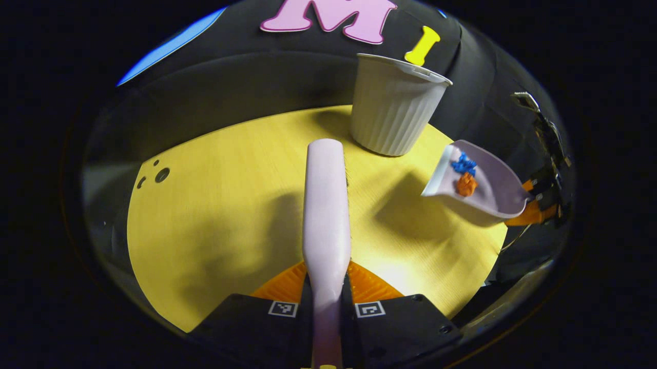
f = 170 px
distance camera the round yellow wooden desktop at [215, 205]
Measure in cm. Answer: It's 21.9 cm away.
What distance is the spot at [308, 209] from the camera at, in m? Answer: Looks like 0.117 m.
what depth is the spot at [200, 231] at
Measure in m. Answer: Looks like 0.186 m.
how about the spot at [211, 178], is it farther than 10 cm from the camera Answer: Yes
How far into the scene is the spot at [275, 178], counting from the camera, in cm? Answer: Somewhere near 26.8 cm.
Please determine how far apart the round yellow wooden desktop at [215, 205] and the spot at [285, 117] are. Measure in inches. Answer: Approximately 12.5 in.
